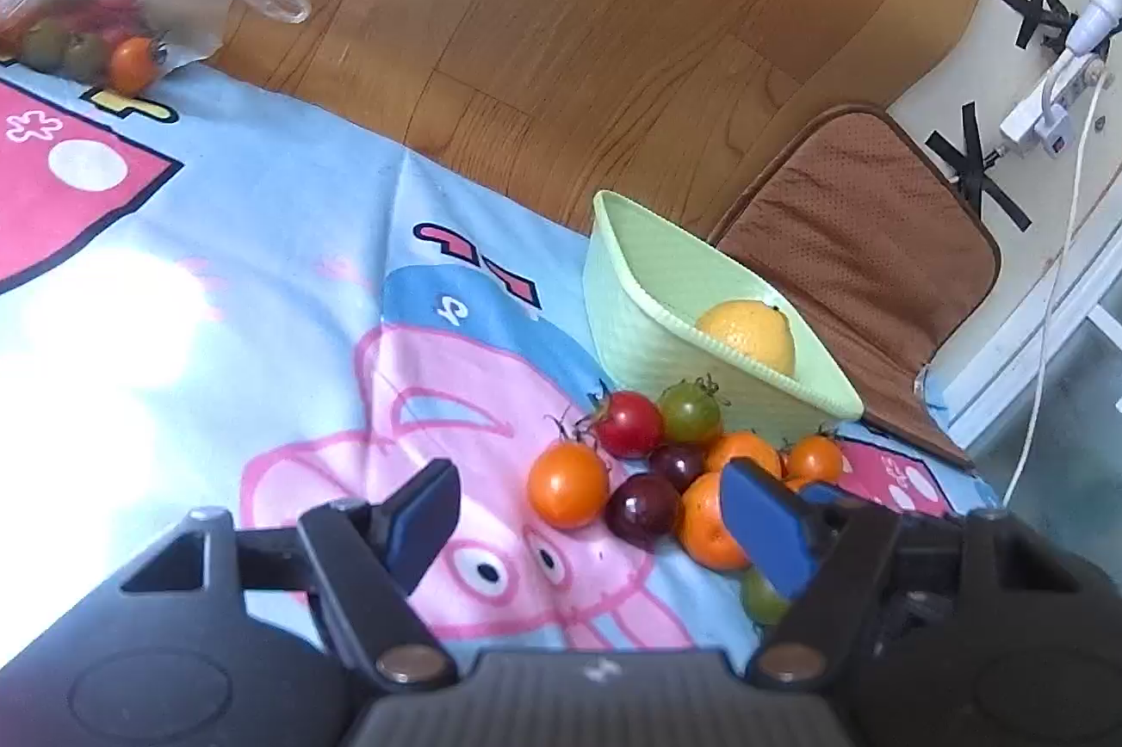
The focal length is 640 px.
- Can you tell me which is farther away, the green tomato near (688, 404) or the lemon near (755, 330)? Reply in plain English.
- Between the lemon near (755, 330) and the green tomato near (688, 404), the one that lies farther from the camera is the lemon.
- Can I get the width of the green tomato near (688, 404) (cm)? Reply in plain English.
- The breadth of the green tomato near (688, 404) is about 2.6 centimeters.
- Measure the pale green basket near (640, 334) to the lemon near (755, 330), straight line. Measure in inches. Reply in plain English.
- The lemon near (755, 330) lies at a distance from the pale green basket near (640, 334) of about 3.1 inches.
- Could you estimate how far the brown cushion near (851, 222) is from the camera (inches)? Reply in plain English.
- The brown cushion near (851, 222) appears at a camera distance of 22.6 inches.
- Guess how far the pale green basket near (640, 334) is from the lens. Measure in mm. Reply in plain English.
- Seen from the camera, the pale green basket near (640, 334) lies at a depth of 302 millimeters.
